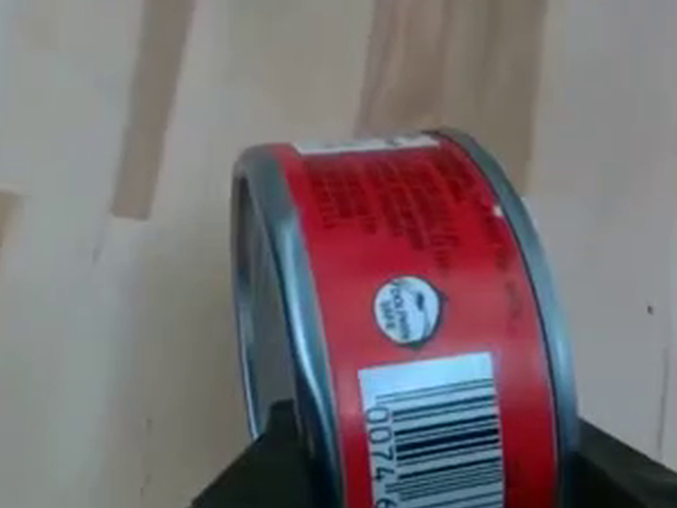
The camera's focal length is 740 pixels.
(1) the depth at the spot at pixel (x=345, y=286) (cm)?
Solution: 8.8 centimetres.
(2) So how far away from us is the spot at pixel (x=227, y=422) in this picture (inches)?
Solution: 6.4 inches.
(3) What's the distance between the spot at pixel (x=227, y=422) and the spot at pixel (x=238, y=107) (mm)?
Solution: 75 millimetres.
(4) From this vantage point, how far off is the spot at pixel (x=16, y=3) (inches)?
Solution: 7.0 inches.
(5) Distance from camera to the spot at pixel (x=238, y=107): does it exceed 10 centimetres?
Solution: Yes.
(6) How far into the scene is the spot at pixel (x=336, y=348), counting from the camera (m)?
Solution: 0.085 metres.
